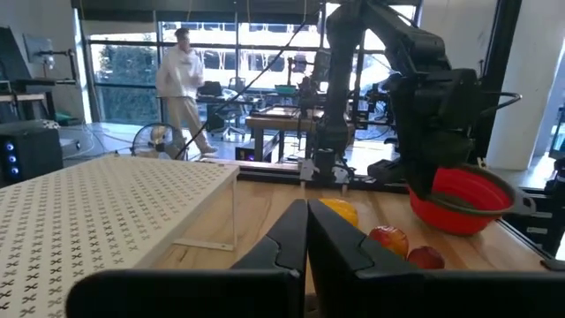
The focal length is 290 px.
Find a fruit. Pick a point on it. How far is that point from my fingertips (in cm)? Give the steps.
Where the fingertips would meet: pixel (310, 212), depth ~ 11.0 cm
Fruit: pixel (389, 235), depth ~ 40.9 cm
Ahead = object depth - fingertip depth = 40.9 - 11.0 = 29.9 cm
Right of the fingertips ~ 14.1 cm
Down from the fingertips ~ 8.6 cm
Distance = sqrt(ahead**2 + right**2 + down**2) = sqrt(29.9**2 + 14.1**2 + 8.6**2) = 34.2 cm
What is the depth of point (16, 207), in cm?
27.3
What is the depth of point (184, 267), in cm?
41.2
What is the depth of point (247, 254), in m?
0.064
